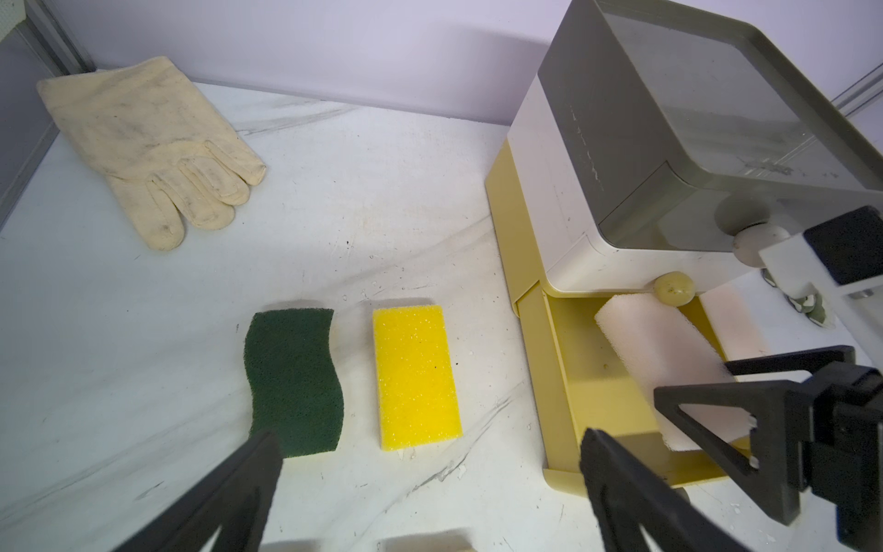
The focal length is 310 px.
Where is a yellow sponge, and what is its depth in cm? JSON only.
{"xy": [415, 377], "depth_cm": 27.8}
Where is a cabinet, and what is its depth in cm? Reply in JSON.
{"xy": [573, 191], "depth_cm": 25.6}
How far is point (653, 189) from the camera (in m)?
0.189
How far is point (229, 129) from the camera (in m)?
0.367
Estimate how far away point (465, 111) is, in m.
0.510
